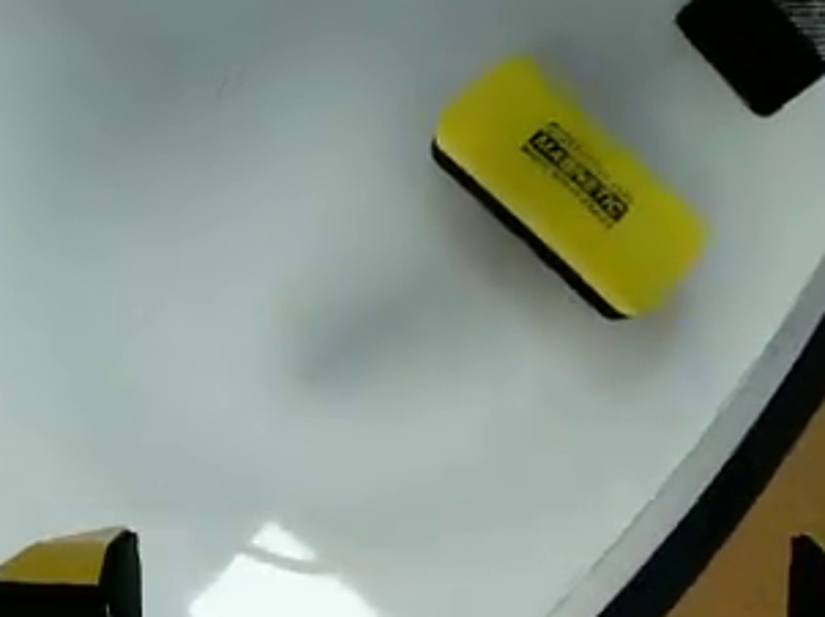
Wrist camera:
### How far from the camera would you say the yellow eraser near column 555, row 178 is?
The depth is 8.2 inches.

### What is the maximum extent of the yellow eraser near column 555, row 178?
Roughly 4.2 inches.

